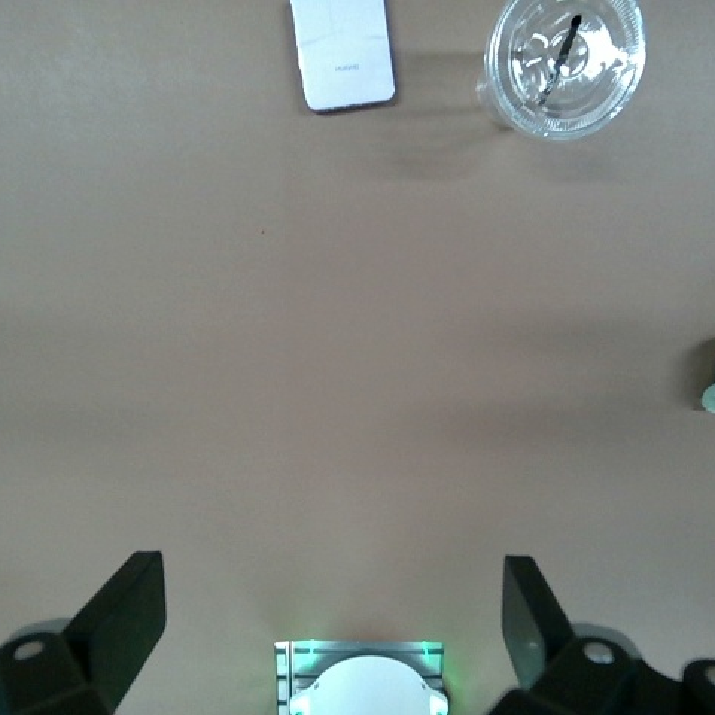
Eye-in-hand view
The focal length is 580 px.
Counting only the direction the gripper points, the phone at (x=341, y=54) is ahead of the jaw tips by 34.2 centimetres.
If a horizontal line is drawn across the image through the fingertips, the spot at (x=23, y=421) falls above it.
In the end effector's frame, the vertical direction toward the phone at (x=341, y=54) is up.
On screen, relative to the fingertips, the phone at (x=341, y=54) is higher.
